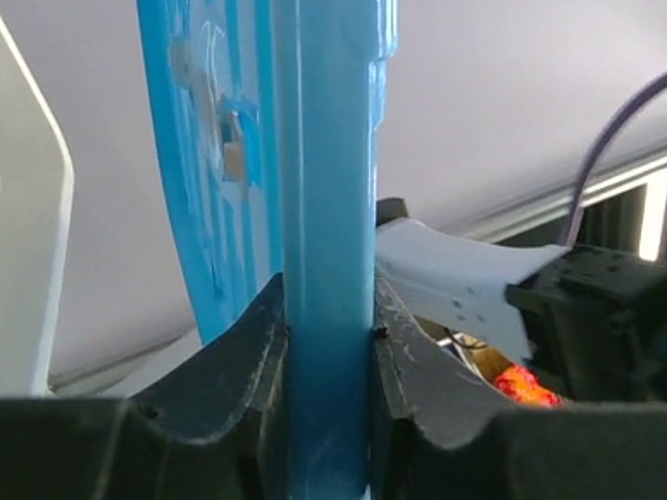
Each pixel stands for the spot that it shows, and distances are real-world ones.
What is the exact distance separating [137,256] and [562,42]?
0.497m

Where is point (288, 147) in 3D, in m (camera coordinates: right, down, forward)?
(-0.007, -0.015, 0.097)

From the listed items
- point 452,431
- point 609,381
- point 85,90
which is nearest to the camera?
point 452,431

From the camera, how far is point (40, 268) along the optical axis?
386mm

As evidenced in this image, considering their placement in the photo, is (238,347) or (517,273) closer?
(238,347)

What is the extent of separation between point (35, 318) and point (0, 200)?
14.9 cm

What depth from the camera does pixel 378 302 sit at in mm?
123

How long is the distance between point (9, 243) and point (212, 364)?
37.0cm

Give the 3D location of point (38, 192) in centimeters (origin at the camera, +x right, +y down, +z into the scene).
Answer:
(-20.2, -4.0, 45.9)

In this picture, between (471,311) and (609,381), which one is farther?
(471,311)

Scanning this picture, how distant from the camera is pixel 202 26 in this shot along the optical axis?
0.608 feet

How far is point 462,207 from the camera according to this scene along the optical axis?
0.792 meters

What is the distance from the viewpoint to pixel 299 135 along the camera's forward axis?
0.314 ft

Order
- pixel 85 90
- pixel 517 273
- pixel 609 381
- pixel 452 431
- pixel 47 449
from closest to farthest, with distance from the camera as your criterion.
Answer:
pixel 47 449
pixel 452 431
pixel 609 381
pixel 517 273
pixel 85 90

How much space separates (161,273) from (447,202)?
33.1 centimetres

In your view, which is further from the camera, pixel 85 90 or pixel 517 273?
pixel 85 90

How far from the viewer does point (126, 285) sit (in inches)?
28.37

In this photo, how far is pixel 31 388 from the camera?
0.996 feet

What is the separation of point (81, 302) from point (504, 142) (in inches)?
19.38

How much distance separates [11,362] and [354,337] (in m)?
0.266

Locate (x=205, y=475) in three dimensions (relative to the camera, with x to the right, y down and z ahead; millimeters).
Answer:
(-10, 17, 52)

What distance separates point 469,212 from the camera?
2.629 ft

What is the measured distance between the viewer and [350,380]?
0.111m
